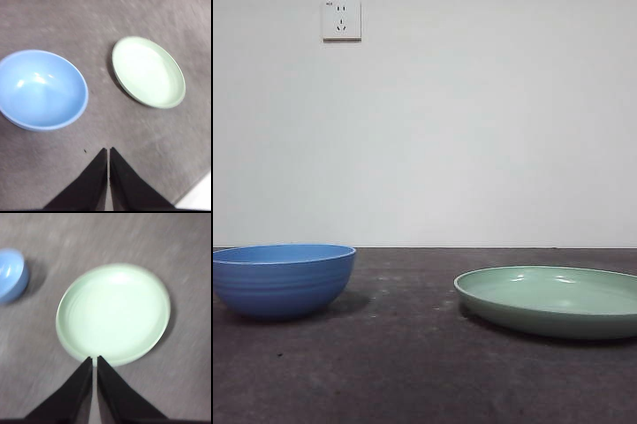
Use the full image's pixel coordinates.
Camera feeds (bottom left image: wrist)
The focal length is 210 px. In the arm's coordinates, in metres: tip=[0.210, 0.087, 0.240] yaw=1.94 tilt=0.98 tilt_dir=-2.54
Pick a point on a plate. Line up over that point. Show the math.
Plate: at (113, 314)
Spot straight below the gripper: (141, 412)
Gap right in the image: about -0.031 m
Gap up in the image: about 0.164 m
Image right, in the arm's axes = (cos(yaw), sin(yaw)) = (cos(1.94), sin(1.94)) = (-0.361, 0.933)
Image up, in the arm's axes = (-sin(yaw), cos(yaw)) = (-0.933, -0.361)
Move = gap right * image right + gap up * image up = -0.031 * (-0.361, 0.933) + 0.164 * (-0.933, -0.361) = (-0.142, -0.088) m
Goal = tip + move = (0.210, 0.087) + (-0.142, -0.088) = (0.068, -0.001) m
Distance to move = sqrt((-0.142)^2 + (-0.088)^2) = 0.167 m
Already lined up (within 0.02 m)? 0.167 >= 0.02, so no
